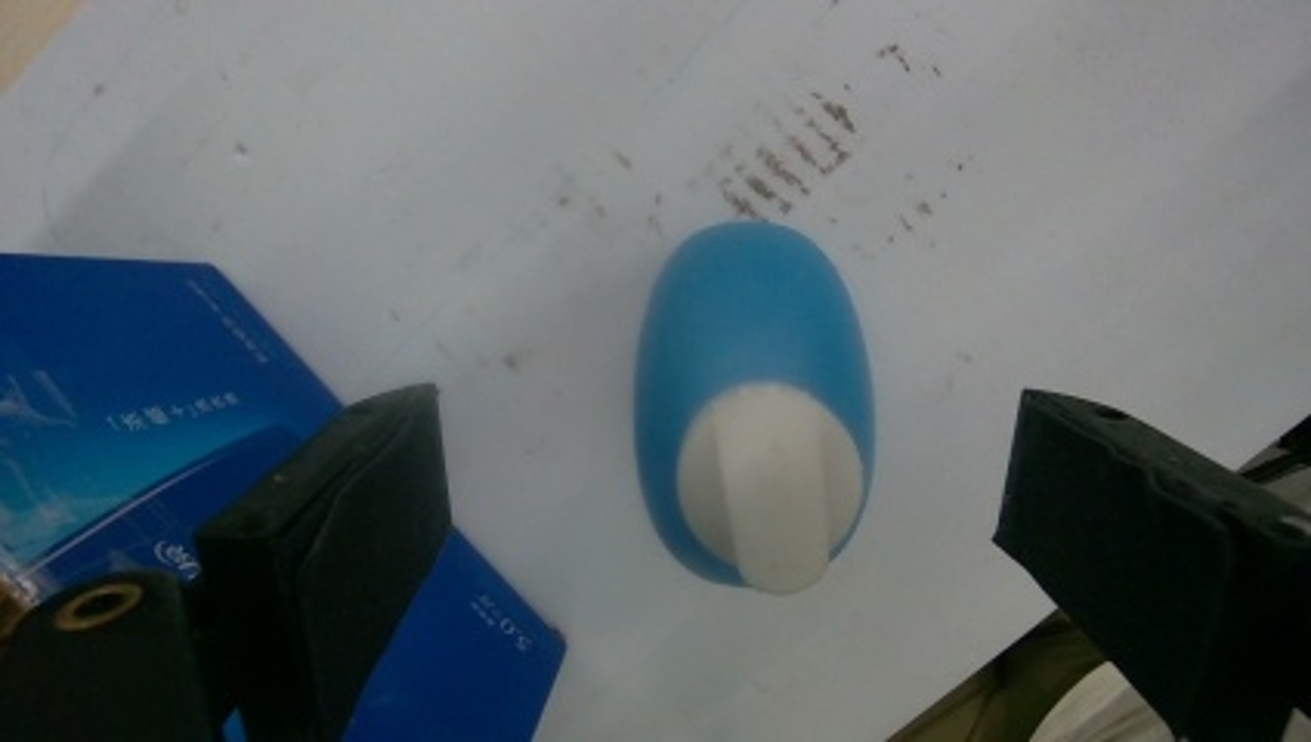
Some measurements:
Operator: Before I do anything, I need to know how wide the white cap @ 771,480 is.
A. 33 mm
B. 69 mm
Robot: A
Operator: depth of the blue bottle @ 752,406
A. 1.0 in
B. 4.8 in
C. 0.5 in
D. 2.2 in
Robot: B
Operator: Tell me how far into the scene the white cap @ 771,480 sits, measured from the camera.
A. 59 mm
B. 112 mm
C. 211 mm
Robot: B
